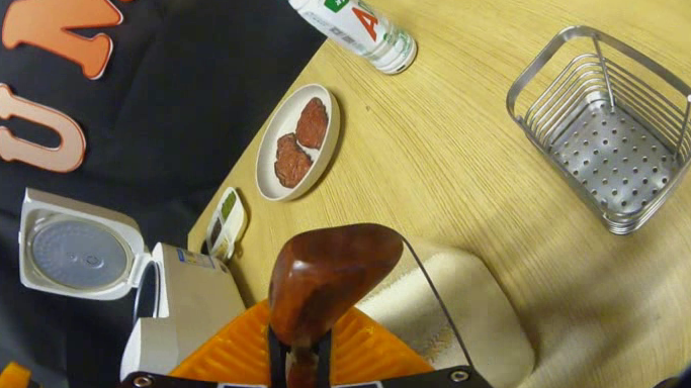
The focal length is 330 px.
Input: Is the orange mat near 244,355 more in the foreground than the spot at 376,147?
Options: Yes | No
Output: Yes
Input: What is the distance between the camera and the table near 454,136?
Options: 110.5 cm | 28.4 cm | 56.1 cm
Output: 28.4 cm
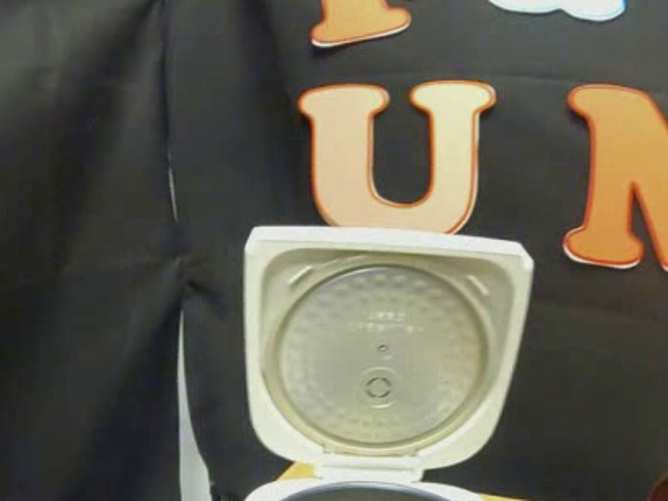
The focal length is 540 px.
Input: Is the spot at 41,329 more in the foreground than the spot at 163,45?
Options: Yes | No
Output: Yes
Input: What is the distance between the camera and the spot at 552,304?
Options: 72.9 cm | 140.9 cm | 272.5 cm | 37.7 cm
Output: 72.9 cm
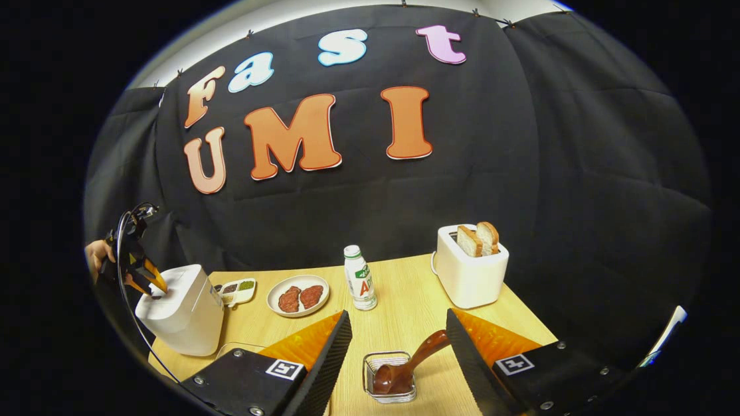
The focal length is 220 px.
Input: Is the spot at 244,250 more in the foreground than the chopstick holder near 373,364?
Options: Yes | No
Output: No
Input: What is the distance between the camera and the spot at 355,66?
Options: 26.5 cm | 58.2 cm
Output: 58.2 cm
